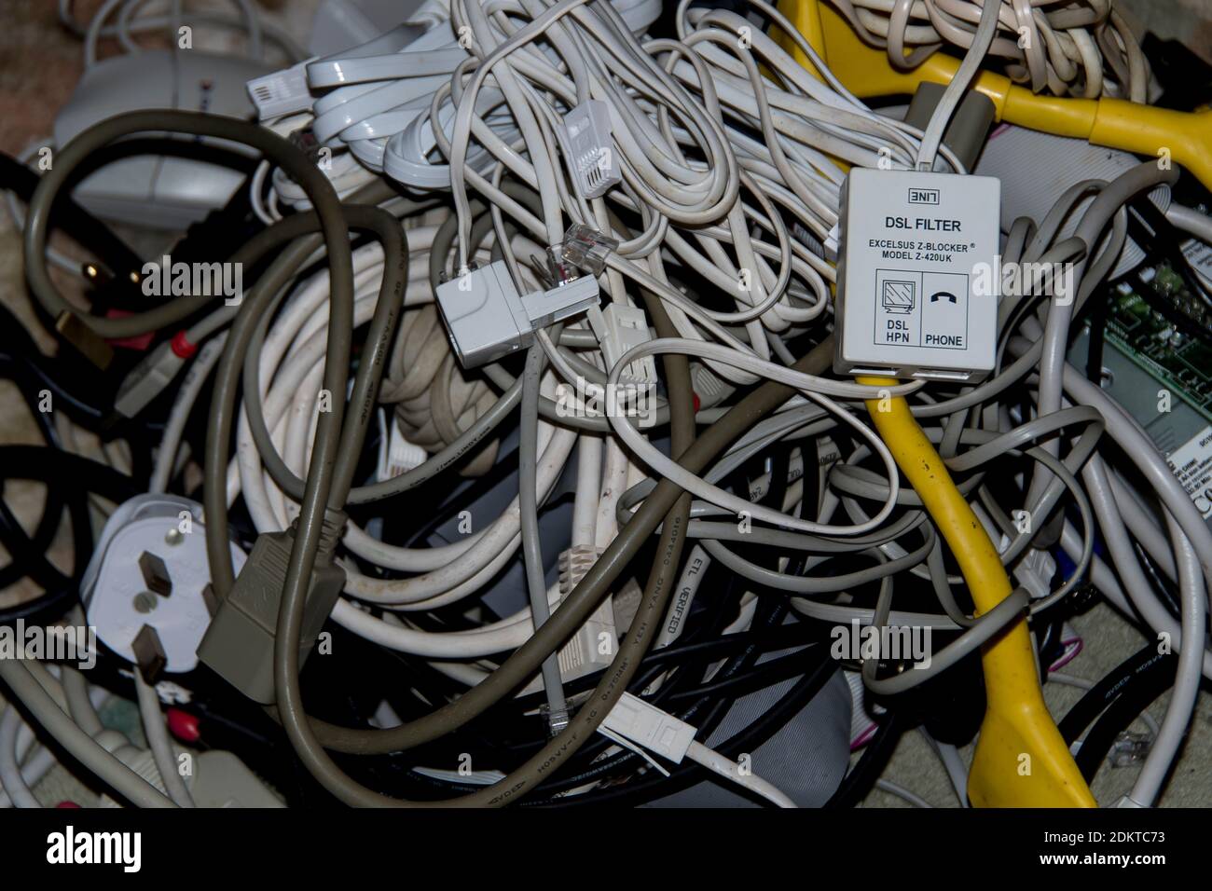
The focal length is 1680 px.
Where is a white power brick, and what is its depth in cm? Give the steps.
Location: (919, 274)
Edges: (916, 376), (921, 172)
Size in pixels = √((921 - 916)² + (376 - 172)²) = 204 px
Physical size ≈ 6.0 cm
Depth = focal length × physical size / size in pixels = 1680 × 6.0 / 204 = 49.4 cm
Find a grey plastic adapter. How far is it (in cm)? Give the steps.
Location: (261, 608)
Edges: (225, 678), (336, 513)
Size in pixels = √((336 - 225)² + (678 - 513)²) = 199 px
Physical size ≈ 6.1 cm
Depth = focal length × physical size / size in pixels = 1680 × 6.1 / 199 = 51.5 cm
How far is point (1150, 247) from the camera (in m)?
0.54
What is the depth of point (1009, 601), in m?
0.49
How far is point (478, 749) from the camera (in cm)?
52.6
